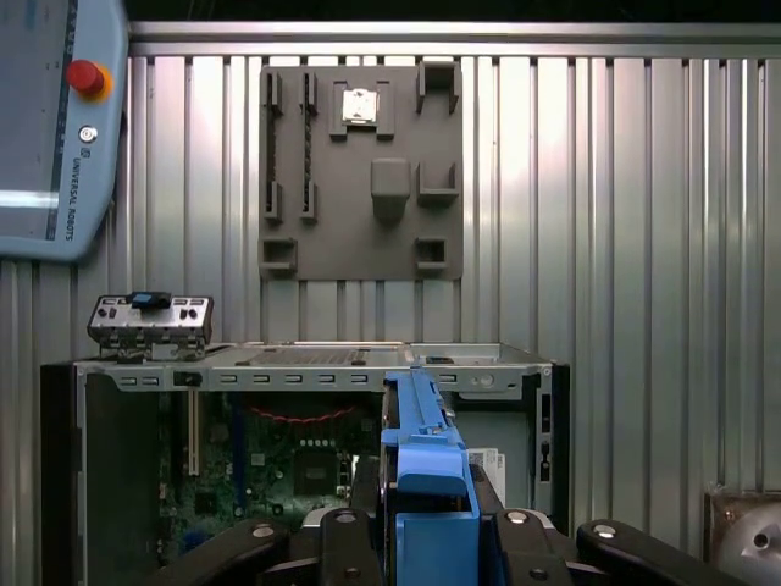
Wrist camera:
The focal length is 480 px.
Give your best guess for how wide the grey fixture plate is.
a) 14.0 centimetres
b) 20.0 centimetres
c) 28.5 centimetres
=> b) 20.0 centimetres
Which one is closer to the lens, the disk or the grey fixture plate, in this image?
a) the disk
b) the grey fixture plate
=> a) the disk
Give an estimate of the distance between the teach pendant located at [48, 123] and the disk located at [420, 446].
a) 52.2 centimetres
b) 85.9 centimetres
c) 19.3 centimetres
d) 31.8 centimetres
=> a) 52.2 centimetres
